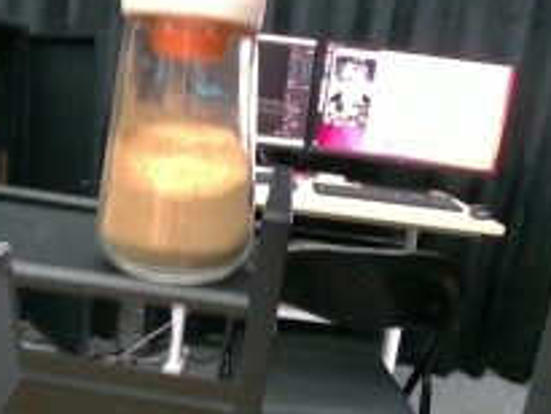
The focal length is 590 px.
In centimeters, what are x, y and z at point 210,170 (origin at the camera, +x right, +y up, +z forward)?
(-2.4, 1.3, 21.0)

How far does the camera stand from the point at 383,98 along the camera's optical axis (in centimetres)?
195.4

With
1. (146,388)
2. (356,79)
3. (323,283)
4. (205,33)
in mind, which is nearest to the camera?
(205,33)

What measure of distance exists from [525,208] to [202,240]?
220.9cm

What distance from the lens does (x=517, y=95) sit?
2.14 m

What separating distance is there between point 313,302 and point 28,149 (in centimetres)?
141.3

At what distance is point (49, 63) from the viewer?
73.08 inches

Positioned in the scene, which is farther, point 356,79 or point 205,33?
point 356,79

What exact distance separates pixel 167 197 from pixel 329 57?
1.81 metres

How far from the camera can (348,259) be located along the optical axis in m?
1.00

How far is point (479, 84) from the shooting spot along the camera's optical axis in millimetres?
1927

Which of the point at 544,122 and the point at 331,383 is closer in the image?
the point at 331,383

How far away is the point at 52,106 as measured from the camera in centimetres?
186.7

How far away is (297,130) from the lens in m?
1.98

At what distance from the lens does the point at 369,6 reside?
2.06 meters

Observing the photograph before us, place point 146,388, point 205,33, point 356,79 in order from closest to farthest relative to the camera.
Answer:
point 205,33
point 146,388
point 356,79

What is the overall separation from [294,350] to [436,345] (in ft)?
1.11

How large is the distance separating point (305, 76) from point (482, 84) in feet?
1.85

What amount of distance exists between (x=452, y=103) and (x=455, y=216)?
456mm

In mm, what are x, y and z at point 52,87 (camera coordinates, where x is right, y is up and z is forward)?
(-728, 389, 1860)

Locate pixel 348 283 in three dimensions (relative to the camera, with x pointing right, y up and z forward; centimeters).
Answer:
(12.3, -13.3, 102.0)

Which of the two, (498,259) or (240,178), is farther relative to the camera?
(498,259)

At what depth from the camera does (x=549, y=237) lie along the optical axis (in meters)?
2.23
